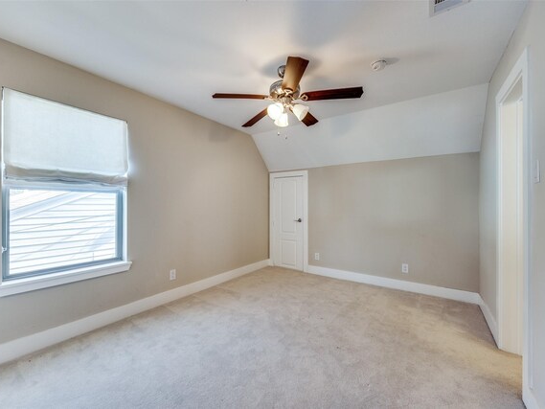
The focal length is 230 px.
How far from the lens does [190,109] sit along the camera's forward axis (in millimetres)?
3114

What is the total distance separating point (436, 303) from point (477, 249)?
0.85m

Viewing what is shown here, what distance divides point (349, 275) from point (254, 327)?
7.00ft

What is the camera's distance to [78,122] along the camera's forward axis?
2160 millimetres

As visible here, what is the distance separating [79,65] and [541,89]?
11.2 ft

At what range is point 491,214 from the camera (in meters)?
2.39

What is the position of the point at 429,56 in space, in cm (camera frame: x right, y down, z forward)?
(133, -126, 206)

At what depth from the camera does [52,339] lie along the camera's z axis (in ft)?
6.50

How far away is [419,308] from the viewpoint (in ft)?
9.46

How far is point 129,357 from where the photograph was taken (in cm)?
186

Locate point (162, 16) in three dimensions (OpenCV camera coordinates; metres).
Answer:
(-0.75, -1.27, 1.56)

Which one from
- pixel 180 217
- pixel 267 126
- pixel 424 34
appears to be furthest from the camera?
pixel 267 126

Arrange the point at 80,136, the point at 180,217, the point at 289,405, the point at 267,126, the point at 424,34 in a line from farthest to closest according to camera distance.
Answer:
the point at 267,126
the point at 180,217
the point at 80,136
the point at 424,34
the point at 289,405

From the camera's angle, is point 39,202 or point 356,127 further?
point 356,127

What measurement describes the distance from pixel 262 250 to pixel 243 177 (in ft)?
4.85

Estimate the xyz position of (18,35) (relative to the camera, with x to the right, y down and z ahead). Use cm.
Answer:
(-196, -130, 172)

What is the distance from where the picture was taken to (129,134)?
2.55 meters

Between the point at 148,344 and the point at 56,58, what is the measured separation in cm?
268

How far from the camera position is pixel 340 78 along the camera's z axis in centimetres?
237

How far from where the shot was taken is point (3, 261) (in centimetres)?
180

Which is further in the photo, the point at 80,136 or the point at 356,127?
the point at 356,127

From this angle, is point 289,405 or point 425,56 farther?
point 425,56

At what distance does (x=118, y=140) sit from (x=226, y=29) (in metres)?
1.65
